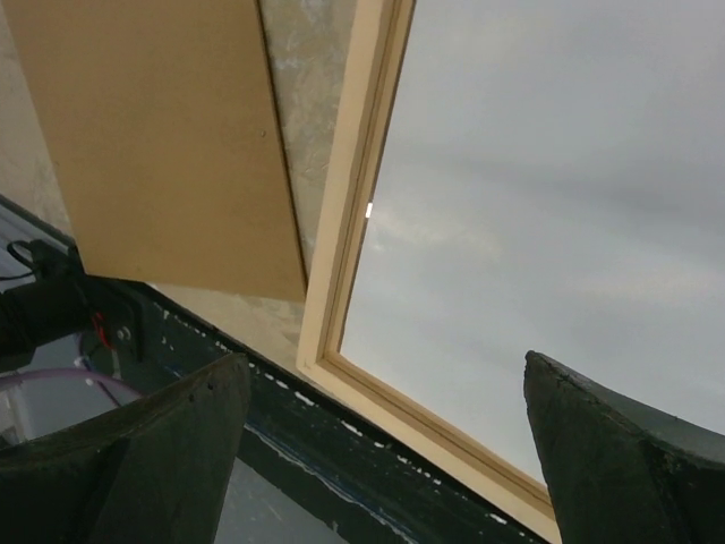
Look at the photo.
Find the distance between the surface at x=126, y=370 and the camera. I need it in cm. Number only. 53.2
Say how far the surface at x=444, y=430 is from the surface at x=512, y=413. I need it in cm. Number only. 4.6
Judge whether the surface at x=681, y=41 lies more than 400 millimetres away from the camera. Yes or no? no
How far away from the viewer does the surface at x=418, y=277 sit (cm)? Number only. 26.9
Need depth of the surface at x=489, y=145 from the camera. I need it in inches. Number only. 8.8
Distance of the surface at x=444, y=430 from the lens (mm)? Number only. 286
